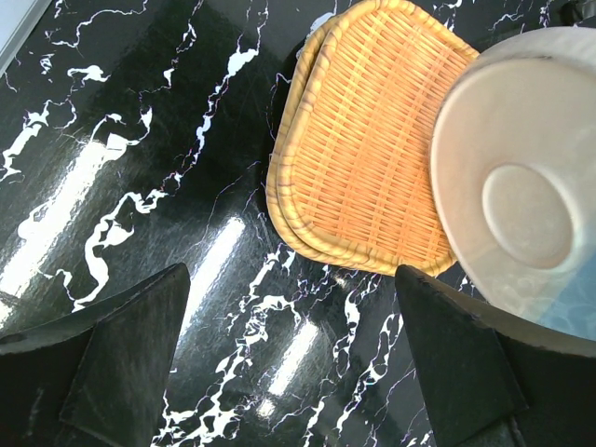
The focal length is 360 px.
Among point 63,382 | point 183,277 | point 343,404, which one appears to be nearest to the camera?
point 63,382

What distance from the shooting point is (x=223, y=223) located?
28.7 cm

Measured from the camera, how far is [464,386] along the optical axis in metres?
0.091

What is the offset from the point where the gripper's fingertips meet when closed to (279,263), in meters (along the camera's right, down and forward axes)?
(-0.015, 0.011, 0.161)

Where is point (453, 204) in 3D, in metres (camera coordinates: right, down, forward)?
(0.125, -0.018, 0.293)

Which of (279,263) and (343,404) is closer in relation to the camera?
(279,263)

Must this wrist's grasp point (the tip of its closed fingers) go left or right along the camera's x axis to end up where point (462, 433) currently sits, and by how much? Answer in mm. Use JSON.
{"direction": "right", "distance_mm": 44}

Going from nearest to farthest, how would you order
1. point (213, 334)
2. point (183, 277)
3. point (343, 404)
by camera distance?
1. point (183, 277)
2. point (213, 334)
3. point (343, 404)

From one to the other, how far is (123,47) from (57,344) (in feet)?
0.768

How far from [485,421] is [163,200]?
0.242 meters

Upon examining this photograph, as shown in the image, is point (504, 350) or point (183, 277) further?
point (183, 277)

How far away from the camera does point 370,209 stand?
0.304m

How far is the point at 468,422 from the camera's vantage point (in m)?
0.089

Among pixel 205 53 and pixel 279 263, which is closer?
pixel 205 53

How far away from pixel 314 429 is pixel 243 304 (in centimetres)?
15.6

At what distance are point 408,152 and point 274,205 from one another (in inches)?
5.09

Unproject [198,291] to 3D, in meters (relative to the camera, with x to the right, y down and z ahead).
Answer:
(-0.080, 0.052, 0.289)

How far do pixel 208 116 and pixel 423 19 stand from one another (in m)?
0.179

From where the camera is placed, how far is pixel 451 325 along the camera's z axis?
9.8cm

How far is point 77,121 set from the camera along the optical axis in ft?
0.782

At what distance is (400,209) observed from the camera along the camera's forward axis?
317mm

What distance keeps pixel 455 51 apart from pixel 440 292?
0.261 m

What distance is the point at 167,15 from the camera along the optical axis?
24.7 centimetres

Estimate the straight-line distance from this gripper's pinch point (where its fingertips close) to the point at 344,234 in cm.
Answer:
14.8

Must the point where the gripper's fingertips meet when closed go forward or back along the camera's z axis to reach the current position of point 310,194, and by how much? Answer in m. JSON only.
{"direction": "forward", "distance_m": 0.126}

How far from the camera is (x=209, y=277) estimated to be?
29.0 cm

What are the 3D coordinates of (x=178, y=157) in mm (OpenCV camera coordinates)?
(-89, -51, 266)
